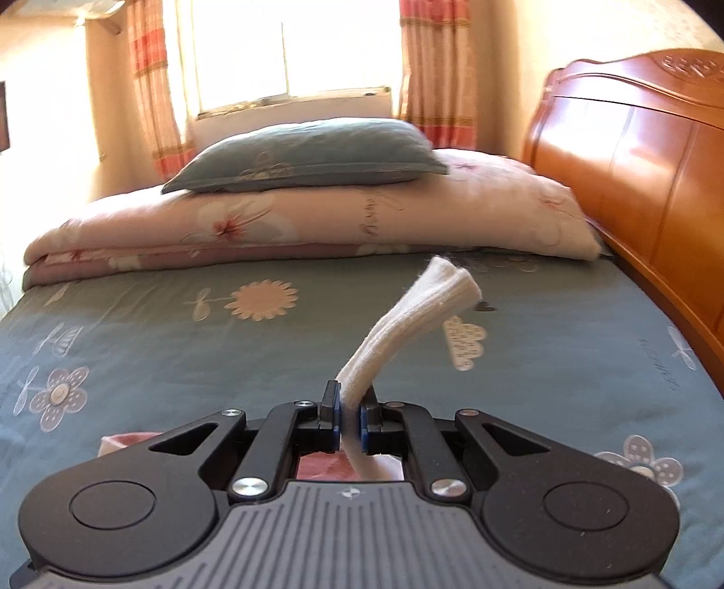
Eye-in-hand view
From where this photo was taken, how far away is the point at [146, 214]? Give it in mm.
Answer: 756
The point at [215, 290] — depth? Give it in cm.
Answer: 68.2
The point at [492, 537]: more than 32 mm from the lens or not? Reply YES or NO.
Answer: YES
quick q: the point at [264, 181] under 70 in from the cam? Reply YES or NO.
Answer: YES
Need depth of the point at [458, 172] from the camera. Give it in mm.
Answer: 750
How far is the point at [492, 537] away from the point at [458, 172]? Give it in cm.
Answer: 83.7
